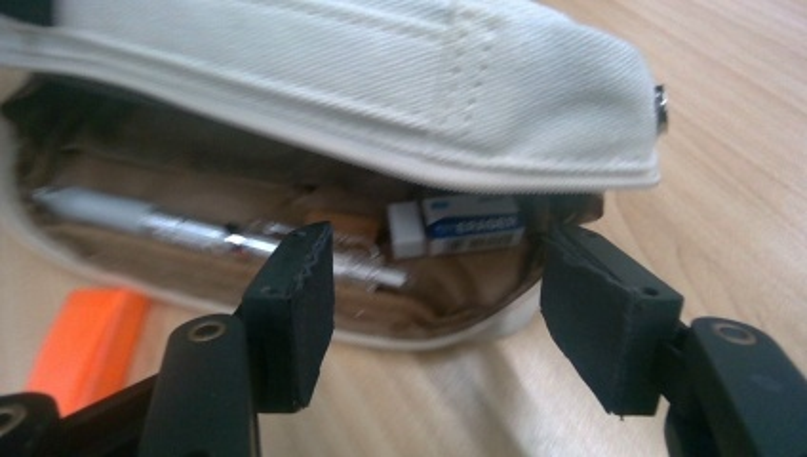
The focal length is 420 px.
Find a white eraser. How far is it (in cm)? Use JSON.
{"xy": [408, 235], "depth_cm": 13.8}
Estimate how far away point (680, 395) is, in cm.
6.5
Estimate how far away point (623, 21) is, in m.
0.22
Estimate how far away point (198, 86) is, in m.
0.10
